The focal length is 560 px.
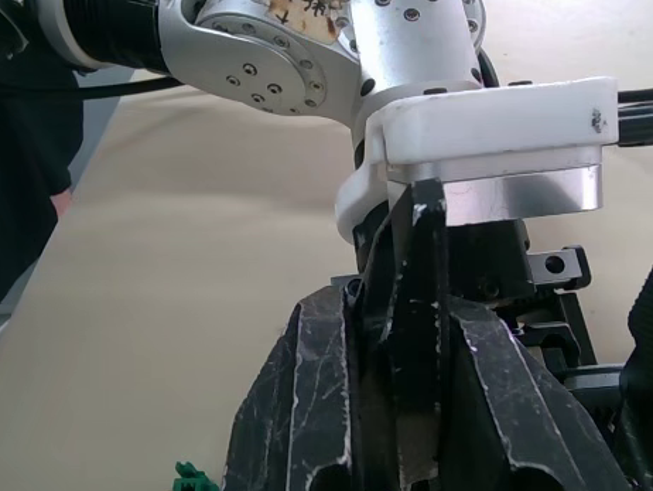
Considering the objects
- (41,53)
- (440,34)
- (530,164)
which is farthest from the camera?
(41,53)

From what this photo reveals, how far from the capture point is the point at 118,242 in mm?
241

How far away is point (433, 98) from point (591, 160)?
0.031 metres

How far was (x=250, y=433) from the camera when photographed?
0.064 m

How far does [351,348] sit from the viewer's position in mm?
74

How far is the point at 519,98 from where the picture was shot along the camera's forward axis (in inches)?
3.62

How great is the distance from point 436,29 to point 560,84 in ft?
0.310

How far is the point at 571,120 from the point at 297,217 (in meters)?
0.157

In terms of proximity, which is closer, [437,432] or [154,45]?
[437,432]

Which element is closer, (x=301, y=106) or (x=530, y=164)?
(x=530, y=164)

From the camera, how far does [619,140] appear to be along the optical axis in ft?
0.347

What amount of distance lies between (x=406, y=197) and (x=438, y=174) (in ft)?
0.069

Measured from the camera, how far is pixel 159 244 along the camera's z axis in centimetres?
23.8

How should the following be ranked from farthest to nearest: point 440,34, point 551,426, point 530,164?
point 440,34, point 530,164, point 551,426

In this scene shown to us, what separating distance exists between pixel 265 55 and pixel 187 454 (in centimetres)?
13.9

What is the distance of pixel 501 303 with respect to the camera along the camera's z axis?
14.4cm

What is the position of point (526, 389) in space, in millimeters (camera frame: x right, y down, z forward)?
(24, 18, 66)

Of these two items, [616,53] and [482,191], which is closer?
[482,191]

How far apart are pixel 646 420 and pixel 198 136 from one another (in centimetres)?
23.8

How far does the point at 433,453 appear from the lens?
0.080 metres

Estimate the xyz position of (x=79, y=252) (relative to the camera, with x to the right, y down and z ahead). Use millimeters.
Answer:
(-106, 3, 239)

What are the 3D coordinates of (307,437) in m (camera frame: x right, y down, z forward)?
(-0.002, 0.021, 0.060)

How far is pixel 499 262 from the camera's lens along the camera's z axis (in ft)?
0.469
